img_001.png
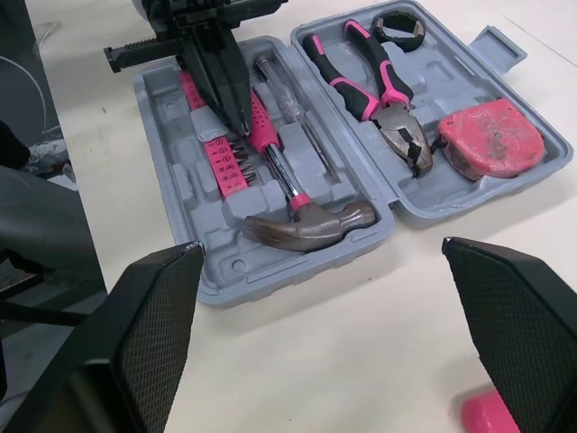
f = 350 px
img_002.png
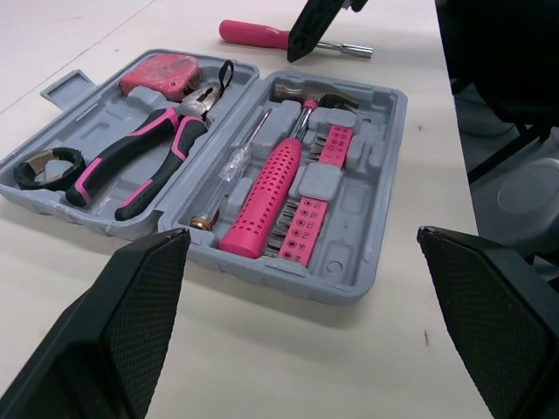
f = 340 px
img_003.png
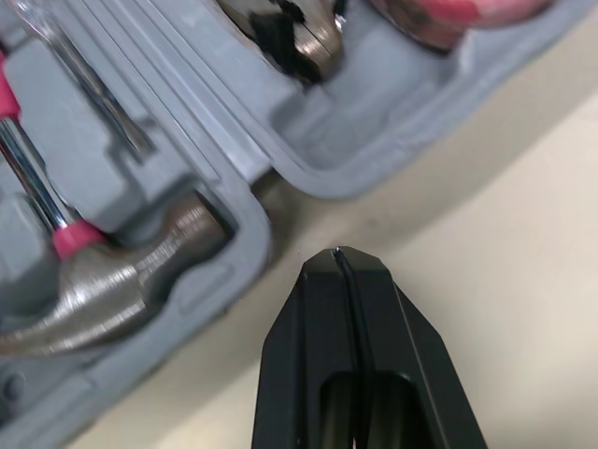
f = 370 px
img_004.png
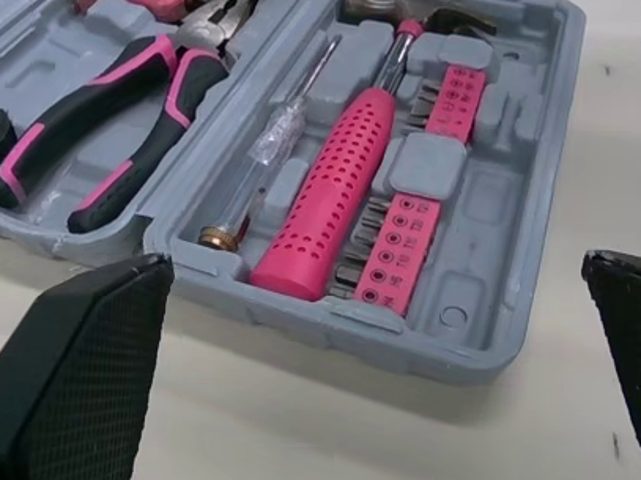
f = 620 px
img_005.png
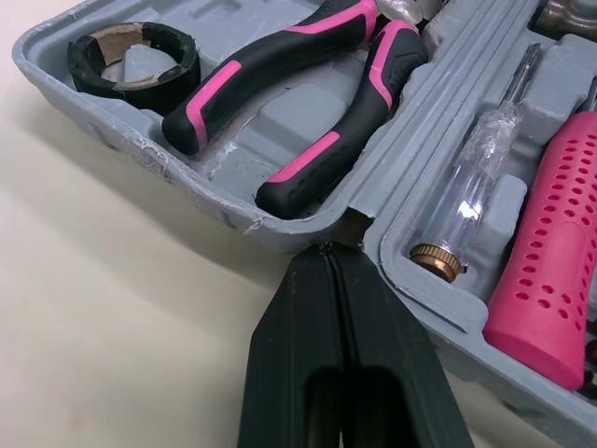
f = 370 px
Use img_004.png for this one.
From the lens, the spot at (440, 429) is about 17 cm away.
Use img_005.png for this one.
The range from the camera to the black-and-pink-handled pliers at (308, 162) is 10 cm.
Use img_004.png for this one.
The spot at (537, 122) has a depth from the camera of 23 cm.
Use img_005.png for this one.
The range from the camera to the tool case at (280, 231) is 9 cm.
